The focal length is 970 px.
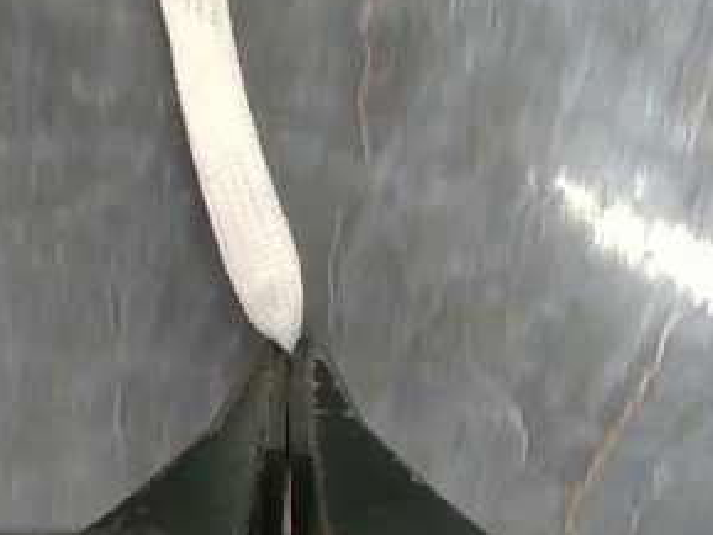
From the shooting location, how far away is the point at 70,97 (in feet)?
0.456

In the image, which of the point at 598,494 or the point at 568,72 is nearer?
the point at 568,72

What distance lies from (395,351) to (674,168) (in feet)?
0.159

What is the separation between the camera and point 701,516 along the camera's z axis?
0.512 feet

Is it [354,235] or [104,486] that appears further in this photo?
[104,486]

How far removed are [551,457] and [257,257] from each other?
56 mm

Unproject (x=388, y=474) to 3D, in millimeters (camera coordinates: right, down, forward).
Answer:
(3, 20, 96)

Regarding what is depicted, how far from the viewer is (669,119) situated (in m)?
0.133

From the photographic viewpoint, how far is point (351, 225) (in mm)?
143

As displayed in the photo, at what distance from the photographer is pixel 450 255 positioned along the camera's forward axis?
143 millimetres

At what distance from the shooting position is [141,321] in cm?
15.1

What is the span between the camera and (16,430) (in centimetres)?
16.1

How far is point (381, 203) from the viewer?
14.1 centimetres

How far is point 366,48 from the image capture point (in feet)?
0.437

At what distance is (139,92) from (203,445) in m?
0.058

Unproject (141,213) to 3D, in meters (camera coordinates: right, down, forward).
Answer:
(-0.033, -0.008, 0.145)

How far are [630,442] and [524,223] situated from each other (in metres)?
0.040

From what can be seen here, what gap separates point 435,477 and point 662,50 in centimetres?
7.4

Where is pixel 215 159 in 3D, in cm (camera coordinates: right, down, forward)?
(-2.1, -1.6, 13.9)

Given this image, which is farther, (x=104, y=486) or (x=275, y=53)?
(x=104, y=486)

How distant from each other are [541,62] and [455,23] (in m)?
0.013
